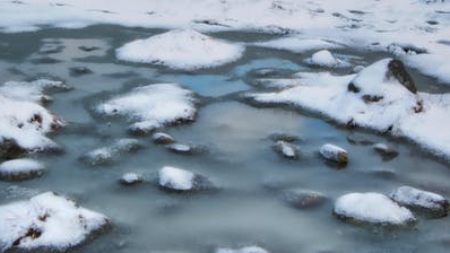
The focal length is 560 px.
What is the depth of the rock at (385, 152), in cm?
803.9
